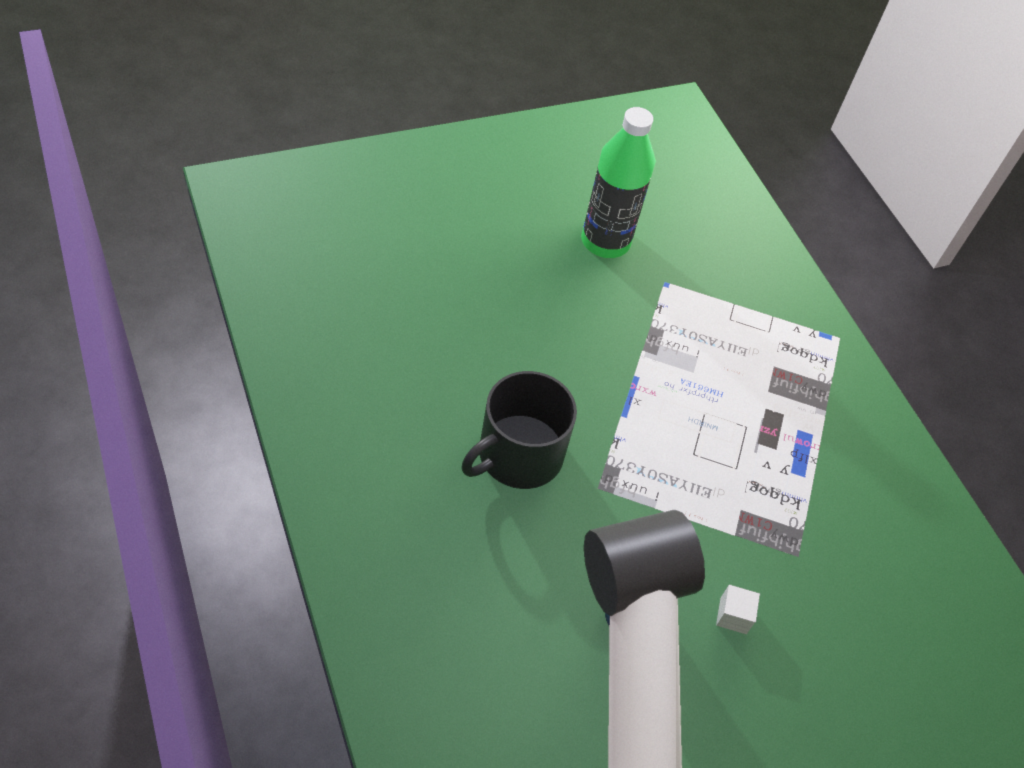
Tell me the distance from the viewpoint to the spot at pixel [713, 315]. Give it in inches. Approximately 49.9in
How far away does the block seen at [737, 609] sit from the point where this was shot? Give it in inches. Approximately 40.3in
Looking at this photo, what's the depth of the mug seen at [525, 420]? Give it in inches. Approximately 45.3in
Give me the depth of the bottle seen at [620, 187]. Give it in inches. Approximately 47.5in
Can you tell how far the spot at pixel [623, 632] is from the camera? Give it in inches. Approximately 25.7in
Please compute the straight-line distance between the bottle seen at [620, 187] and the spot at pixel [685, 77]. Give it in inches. Approximately 58.7in
